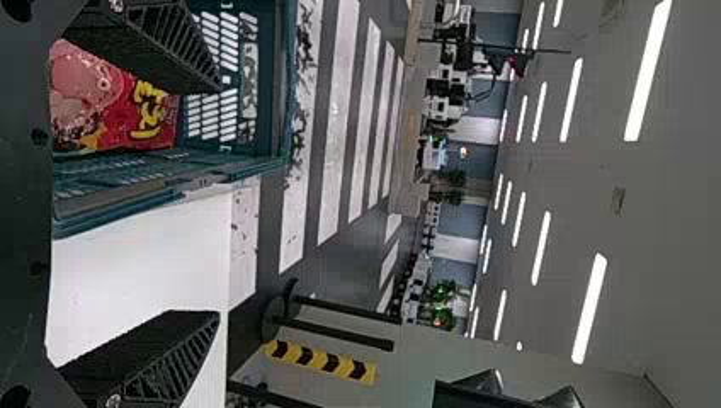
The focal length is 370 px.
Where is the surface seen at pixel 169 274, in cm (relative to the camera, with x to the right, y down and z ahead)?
(-27.0, 10.2, 51.8)

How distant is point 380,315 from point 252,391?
1264mm

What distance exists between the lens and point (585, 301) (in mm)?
3901

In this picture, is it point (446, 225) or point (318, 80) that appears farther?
point (446, 225)

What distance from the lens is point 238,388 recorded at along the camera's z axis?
5.777ft

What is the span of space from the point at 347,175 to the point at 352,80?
0.98m

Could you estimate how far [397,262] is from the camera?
9469mm

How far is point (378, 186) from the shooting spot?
555.4cm

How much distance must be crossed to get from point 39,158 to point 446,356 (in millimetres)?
2915

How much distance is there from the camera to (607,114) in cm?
421.1

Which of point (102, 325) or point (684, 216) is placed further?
point (684, 216)

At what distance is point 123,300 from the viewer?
44.9 centimetres

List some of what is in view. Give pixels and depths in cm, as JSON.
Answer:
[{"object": "red bag", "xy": [160, 102], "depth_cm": 39.0}, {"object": "crate", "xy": [128, 192], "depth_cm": 25.9}]

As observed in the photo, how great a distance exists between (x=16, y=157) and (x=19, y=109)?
15 millimetres

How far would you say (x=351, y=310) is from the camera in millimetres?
2850

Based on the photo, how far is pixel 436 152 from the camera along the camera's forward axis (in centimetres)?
924.8

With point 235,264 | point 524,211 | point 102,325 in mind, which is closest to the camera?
point 102,325

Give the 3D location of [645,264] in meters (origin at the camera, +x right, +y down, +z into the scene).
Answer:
(2.307, 0.505, 2.961)
